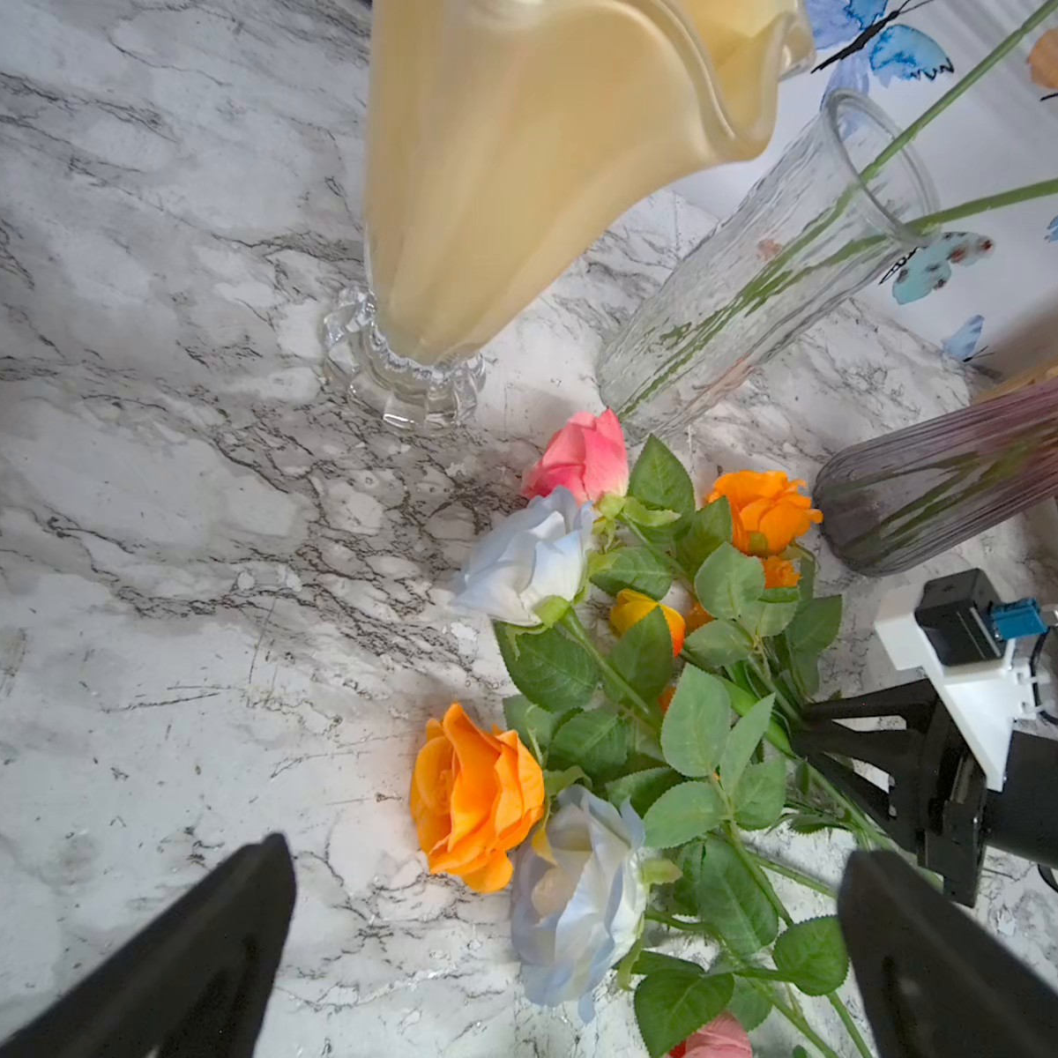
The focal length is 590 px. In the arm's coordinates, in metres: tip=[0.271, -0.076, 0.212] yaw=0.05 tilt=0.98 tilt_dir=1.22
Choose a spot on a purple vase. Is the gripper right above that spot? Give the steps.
Purple vase: at (912, 490)
Where the gripper would land: (336, 836)
Offset right in the image ≈ 0.339 m
Offset up in the image ≈ 0.198 m
Image right, in the arm's axes = (cos(yaw), sin(yaw)) = (cos(0.05), sin(0.05)) = (0.999, 0.050)
Image up, in the arm's axes = (-sin(yaw), cos(yaw)) = (-0.050, 0.999)
Move = offset right × image right + offset up × image up = 0.339 × (0.999, 0.050) + 0.198 × (-0.050, 0.999) = (0.329, 0.215) m
New position = tip + move = (0.271, -0.076) + (0.329, 0.215) = (0.600, 0.139) m
Distance to move = √(0.329² + 0.215²) = 0.393 m
Lined up (within 0.02 m)? 0.393 ≥ 0.02, so no
